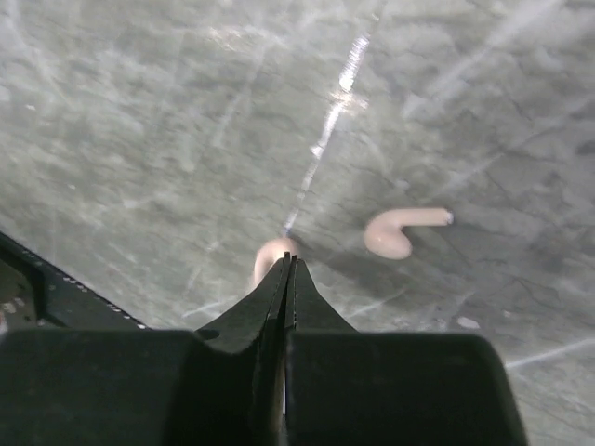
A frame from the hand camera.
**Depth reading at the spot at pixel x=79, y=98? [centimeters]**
17.1 cm

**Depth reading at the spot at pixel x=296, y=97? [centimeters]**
13.1 cm

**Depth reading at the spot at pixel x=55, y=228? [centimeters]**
23.1 cm

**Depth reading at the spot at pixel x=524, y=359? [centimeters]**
14.6 cm

